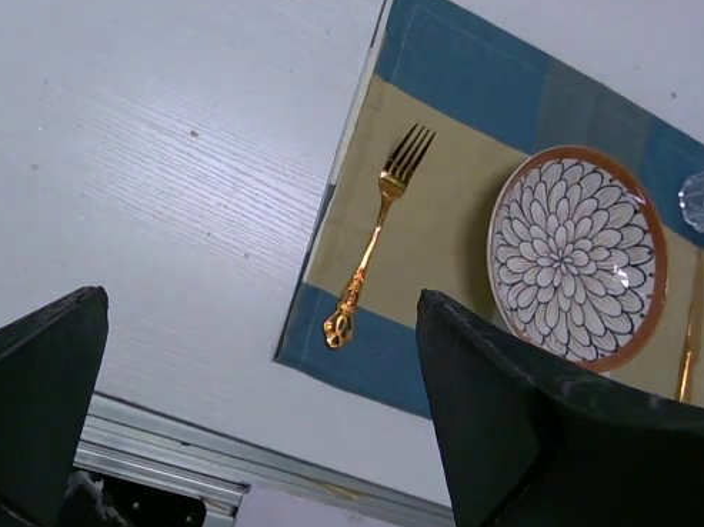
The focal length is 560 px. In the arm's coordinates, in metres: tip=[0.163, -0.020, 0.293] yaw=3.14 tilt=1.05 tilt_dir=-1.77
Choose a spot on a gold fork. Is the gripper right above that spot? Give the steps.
Gold fork: at (399, 169)
Where the gripper would land: (149, 309)
Error right in the image ≈ 0.209 m
Error up in the image ≈ 0.122 m
Image right, in the arm's axes = (cos(yaw), sin(yaw)) = (cos(3.14), sin(3.14)) = (-1.000, 0.002)
Image up, in the arm's axes = (-sin(yaw), cos(yaw)) = (-0.002, -1.000)
Move = error right × image right + error up × image up = 0.209 × (-1.000, 0.002) + 0.122 × (-0.002, -1.000) = (-0.209, -0.122) m
New position = tip + move = (0.163, -0.020) + (-0.209, -0.122) = (-0.046, -0.142) m
Distance to move = √((-0.209)² + (-0.122)²) = 0.242 m
Lined up (within 0.02 m)? 0.242 ≥ 0.02, so no
